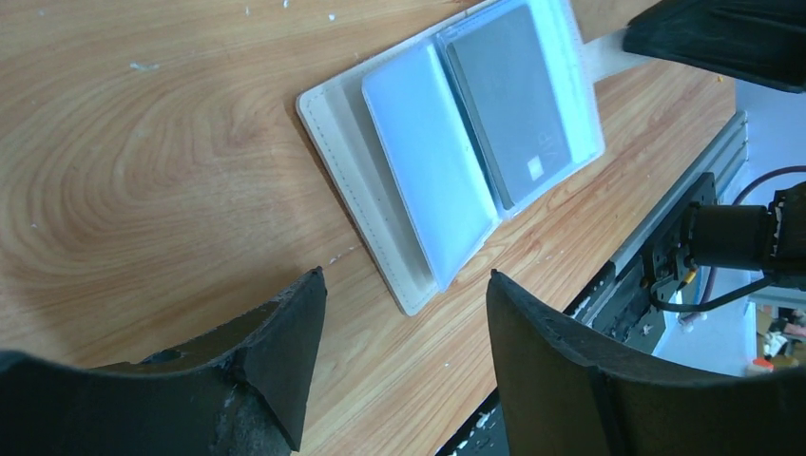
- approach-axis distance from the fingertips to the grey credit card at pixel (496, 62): 10.2 cm.
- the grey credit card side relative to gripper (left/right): Right.
